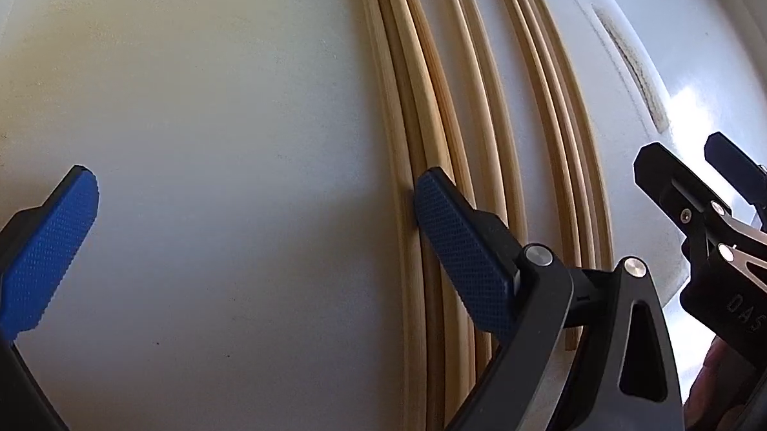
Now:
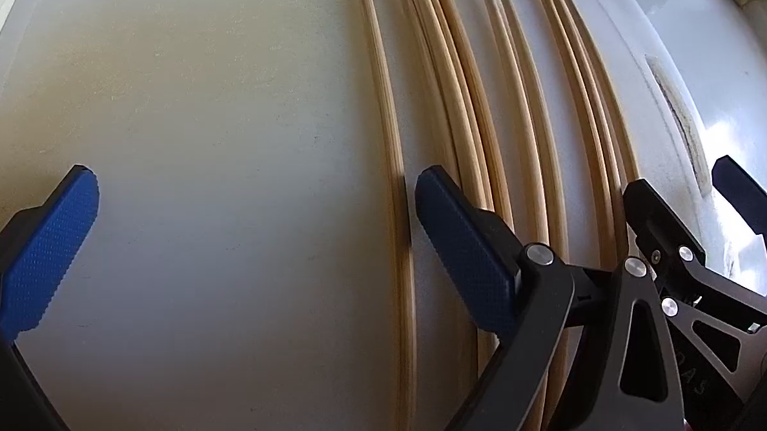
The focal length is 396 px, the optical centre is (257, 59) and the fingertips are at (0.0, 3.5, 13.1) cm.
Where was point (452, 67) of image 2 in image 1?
[406, 16]
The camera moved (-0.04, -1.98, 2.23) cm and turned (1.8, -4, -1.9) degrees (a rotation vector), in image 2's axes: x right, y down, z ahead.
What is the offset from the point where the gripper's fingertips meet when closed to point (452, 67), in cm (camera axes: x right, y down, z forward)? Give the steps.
Same point in image 1: (406, 16)
Lens distortion: too large to triangulate
Depth ≈ 13.6 cm
Right of the camera ≈ 7.3 cm
Down from the camera ≈ 0.3 cm
From the fingertips = (right, down, depth) - fingertips = (7.3, 0.3, 13.6) - (0.0, 3.5, 13.1) = (7.3, -3.2, 0.5) cm
Between the fingers? no
